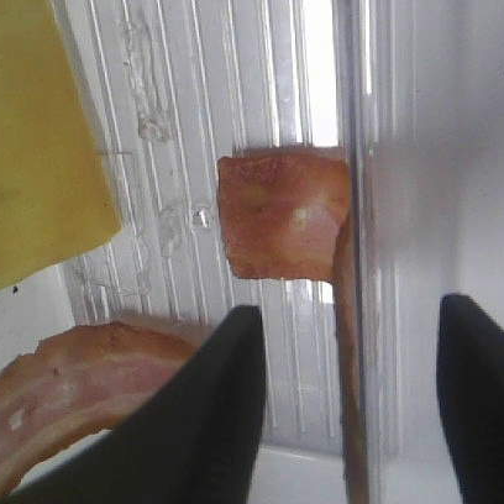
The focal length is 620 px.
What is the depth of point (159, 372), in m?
0.220
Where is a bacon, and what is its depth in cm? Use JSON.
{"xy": [85, 377], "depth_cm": 21.7}
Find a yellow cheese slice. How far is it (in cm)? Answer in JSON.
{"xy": [27, 198], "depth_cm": 18.4}
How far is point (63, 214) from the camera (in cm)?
19.2
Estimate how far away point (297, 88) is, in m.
0.182
